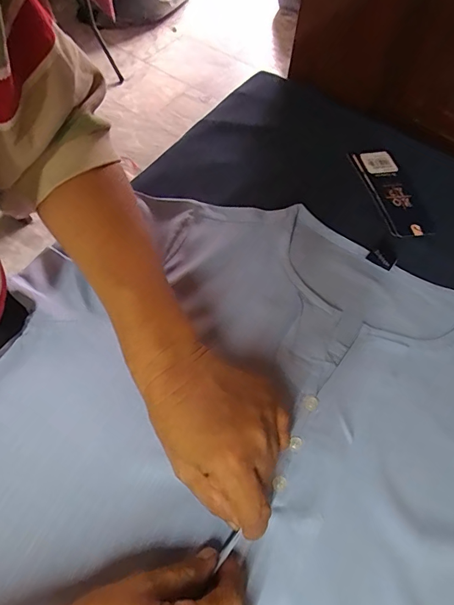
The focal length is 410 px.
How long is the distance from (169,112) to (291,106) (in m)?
1.501

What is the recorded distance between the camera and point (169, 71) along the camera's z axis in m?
1.943

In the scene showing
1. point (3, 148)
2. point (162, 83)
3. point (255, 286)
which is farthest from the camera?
point (162, 83)

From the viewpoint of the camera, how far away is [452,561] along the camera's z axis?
27.7 centimetres

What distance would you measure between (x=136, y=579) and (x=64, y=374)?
0.162m

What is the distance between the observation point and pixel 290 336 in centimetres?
35.0

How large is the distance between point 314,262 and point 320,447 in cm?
16.7

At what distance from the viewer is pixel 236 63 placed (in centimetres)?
194.6

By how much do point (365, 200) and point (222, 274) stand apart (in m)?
0.177

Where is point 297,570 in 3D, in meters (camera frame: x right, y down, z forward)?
(0.046, 0.177, 0.270)

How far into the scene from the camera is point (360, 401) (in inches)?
12.90

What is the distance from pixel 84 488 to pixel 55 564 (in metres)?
0.047

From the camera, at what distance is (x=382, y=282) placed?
38.3cm

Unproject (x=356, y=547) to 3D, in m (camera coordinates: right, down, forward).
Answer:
(0.088, 0.166, 0.278)

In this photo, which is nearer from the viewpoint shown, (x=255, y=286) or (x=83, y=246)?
(x=83, y=246)

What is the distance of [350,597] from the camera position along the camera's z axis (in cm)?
26.5

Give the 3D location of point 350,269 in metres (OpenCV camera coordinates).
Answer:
(0.117, -0.031, 0.386)

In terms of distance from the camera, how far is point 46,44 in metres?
0.238

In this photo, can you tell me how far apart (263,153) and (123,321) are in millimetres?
281

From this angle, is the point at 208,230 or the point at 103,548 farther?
the point at 208,230

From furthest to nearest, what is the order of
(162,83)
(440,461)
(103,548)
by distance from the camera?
(162,83) > (440,461) > (103,548)

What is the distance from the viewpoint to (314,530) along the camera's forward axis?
11.08 inches

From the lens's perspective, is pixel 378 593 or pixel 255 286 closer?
pixel 378 593
